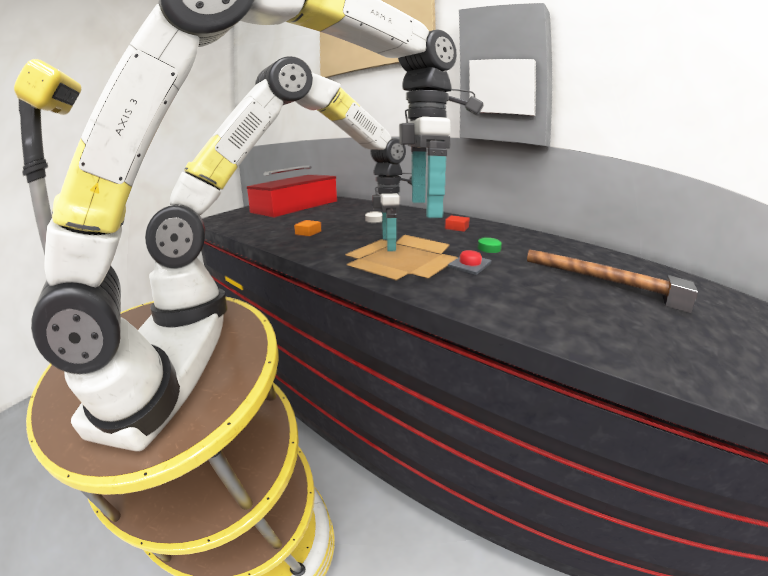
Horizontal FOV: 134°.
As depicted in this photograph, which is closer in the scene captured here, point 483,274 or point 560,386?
point 560,386

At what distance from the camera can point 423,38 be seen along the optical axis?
0.384 meters

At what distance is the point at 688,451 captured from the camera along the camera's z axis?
1.171 feet

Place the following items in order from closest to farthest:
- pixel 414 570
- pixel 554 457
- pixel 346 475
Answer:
pixel 554 457 < pixel 414 570 < pixel 346 475

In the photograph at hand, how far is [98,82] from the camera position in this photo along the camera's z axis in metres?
1.246

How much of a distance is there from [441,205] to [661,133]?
936 millimetres

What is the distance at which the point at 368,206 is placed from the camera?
146.8 centimetres

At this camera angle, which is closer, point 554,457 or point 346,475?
point 554,457

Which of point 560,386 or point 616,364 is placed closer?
point 616,364

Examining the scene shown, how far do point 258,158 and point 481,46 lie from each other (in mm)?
1766

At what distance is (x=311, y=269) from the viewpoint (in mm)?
815

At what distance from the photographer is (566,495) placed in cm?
57.5

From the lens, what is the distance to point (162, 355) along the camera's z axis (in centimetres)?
41.4

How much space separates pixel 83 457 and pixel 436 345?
68.1 centimetres

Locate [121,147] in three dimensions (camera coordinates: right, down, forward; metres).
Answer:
(-0.256, -0.137, 0.227)

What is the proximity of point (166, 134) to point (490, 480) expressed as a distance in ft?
8.690

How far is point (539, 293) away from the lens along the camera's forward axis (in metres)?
0.673

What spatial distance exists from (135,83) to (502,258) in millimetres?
876

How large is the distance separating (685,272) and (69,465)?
63.55 inches

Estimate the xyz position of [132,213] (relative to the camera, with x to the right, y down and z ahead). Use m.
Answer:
(-1.759, -0.521, 1.779)

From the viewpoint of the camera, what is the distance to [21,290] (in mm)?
1189

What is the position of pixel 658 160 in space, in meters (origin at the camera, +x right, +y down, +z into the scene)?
(0.911, -0.423, 0.759)

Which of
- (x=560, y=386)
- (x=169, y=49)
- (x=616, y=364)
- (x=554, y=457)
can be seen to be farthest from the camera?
(x=554, y=457)
